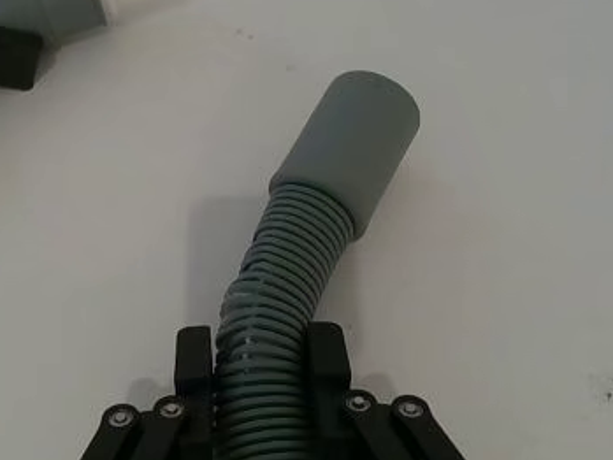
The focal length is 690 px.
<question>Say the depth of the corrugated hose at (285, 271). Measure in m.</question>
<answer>0.166</answer>
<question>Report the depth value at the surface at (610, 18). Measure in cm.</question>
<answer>21.9</answer>
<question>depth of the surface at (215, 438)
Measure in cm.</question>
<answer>15.1</answer>
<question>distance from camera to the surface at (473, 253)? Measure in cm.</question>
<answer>17.8</answer>
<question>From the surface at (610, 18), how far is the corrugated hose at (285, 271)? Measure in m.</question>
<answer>0.130</answer>
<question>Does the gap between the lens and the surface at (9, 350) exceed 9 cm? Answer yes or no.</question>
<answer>Yes.</answer>
